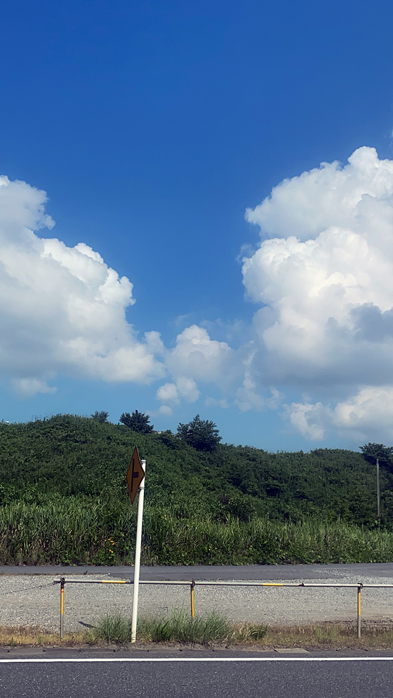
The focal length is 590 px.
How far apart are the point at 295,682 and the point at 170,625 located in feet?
9.57

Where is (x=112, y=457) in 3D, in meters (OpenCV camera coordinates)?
(-8.05, 10.59, 56.45)

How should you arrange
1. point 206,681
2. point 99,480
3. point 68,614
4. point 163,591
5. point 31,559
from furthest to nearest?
point 99,480 → point 31,559 → point 163,591 → point 68,614 → point 206,681

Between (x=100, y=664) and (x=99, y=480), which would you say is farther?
(x=99, y=480)

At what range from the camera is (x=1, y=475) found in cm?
4854

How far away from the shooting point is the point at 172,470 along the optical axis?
207 feet

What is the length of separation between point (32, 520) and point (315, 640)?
638 inches

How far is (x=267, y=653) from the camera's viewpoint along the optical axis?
8761mm

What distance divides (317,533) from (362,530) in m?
8.84

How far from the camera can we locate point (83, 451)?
58955 mm

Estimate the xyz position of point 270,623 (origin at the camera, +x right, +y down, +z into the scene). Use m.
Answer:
(1.57, 5.87, 12.29)

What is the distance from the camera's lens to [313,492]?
7298 cm

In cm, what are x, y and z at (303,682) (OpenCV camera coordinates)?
(133, 418, 716)

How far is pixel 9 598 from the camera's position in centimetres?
1475

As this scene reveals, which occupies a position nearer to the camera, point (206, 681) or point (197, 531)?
point (206, 681)

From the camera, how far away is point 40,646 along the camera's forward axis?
8.79 m

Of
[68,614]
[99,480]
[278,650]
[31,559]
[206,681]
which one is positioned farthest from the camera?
[99,480]

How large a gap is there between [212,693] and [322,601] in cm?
1000

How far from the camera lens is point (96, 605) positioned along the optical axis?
45.9ft

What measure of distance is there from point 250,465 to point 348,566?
53.3 meters

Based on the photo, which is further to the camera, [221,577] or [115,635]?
[221,577]

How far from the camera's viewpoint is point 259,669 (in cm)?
778

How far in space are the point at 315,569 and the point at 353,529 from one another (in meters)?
8.48
